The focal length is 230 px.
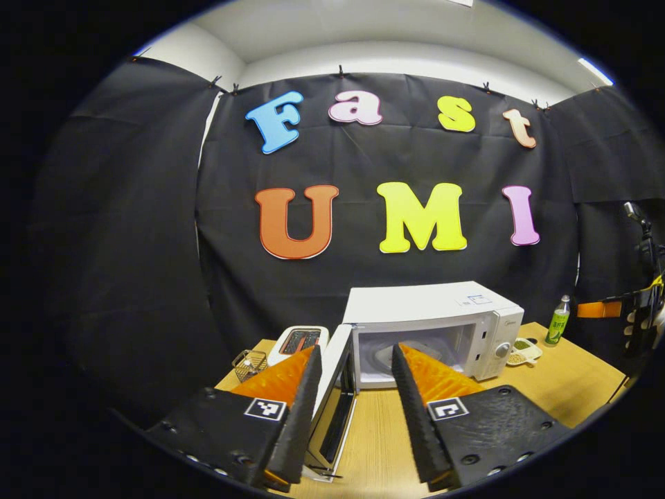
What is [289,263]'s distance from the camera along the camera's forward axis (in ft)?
2.48

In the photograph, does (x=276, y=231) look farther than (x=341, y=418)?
Yes

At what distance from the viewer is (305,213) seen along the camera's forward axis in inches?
29.64

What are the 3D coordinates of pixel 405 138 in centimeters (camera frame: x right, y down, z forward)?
(26.6, -49.4, 72.4)

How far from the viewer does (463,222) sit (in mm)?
714

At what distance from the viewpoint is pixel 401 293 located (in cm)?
53.8

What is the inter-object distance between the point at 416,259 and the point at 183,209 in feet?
2.88

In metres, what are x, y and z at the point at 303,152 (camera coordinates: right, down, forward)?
(-0.117, -0.406, 0.751)

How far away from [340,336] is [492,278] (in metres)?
0.69

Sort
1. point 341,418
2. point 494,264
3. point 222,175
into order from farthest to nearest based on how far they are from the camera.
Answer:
point 222,175
point 494,264
point 341,418

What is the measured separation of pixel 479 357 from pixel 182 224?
3.317ft

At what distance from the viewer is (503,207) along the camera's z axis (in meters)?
0.67

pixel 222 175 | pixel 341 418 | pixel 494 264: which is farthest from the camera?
pixel 222 175

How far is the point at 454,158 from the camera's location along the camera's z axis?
2.330 ft

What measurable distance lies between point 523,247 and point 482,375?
63.2 cm

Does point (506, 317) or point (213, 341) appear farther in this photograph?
point (213, 341)

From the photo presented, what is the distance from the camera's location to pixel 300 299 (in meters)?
0.75

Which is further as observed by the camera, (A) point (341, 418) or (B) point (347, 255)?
(B) point (347, 255)

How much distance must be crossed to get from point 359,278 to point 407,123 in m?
0.72

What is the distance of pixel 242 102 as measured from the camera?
0.74 meters

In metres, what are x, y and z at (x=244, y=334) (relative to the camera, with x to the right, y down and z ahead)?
(-0.360, 0.375, 0.775)

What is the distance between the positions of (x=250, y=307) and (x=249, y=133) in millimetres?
780

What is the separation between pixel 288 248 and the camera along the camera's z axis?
755 mm
